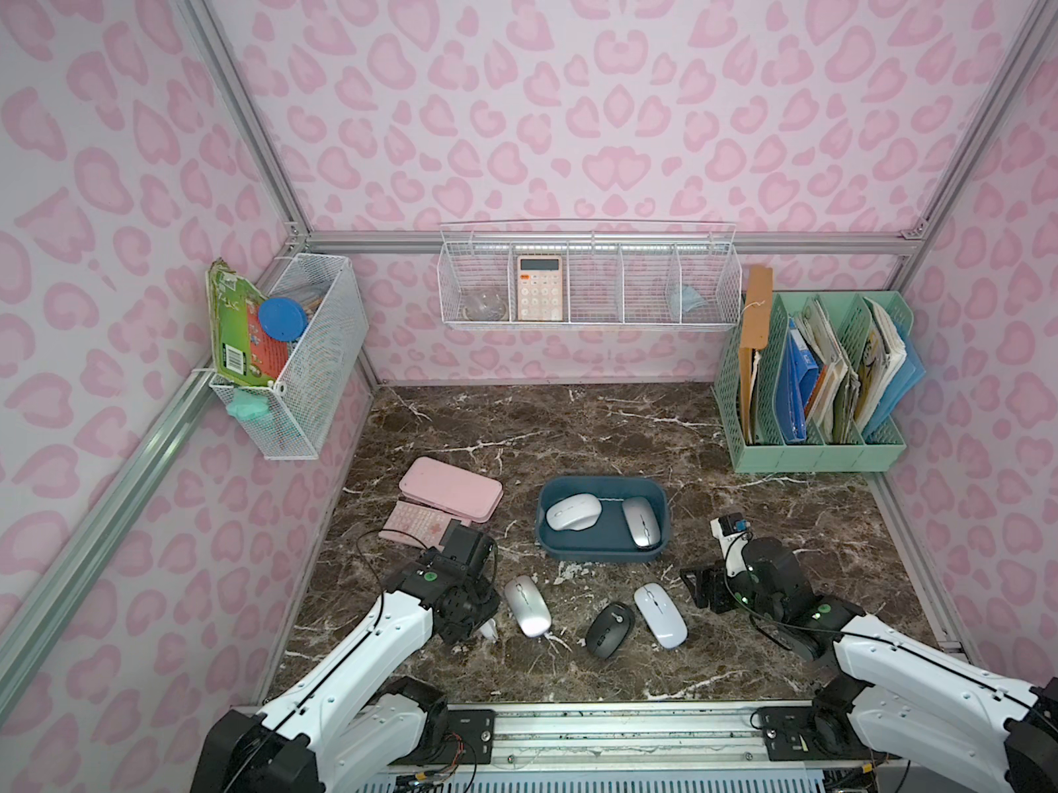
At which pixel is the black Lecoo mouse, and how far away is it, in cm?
(607, 632), 82.5 cm
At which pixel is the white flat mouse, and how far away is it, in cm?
(658, 608), 85.6 cm
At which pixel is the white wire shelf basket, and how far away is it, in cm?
(525, 275), 96.3 cm
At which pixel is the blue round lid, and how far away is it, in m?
(283, 319), 0.762 m
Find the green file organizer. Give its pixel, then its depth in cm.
(812, 382), 96.7 cm
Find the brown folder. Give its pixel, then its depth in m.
(756, 335), 0.835 m
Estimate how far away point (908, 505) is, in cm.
105.0
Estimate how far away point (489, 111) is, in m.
0.821
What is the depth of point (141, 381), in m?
0.636
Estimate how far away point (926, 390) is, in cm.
99.8
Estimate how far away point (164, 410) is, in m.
0.658
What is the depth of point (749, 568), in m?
0.674
